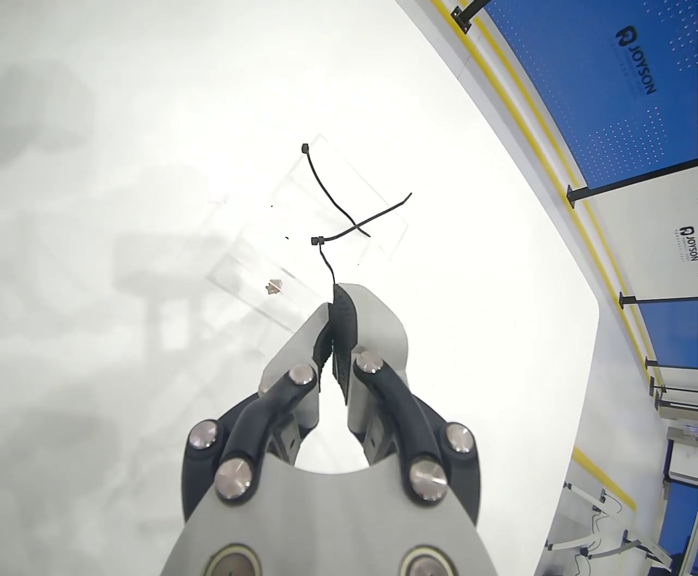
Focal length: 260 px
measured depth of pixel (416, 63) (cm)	30.7
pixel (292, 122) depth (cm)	21.4
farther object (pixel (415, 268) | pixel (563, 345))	pixel (563, 345)
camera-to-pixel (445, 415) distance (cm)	27.2
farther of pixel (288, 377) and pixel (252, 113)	pixel (252, 113)
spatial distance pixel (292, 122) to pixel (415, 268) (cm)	17.8
